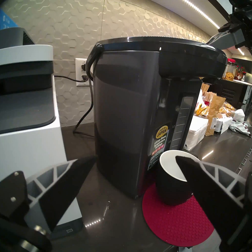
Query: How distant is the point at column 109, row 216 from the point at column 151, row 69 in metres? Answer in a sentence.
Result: The 3D distance between the point at column 151, row 69 and the point at column 109, row 216 comes to 0.289 metres.
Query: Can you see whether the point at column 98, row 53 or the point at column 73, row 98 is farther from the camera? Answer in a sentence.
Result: Of the point at column 98, row 53 and the point at column 73, row 98, the one sitting further away is the point at column 73, row 98.
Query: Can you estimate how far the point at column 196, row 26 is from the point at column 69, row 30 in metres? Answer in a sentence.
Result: The point at column 196, row 26 lies at a distance from the point at column 69, row 30 of about 0.877 metres.
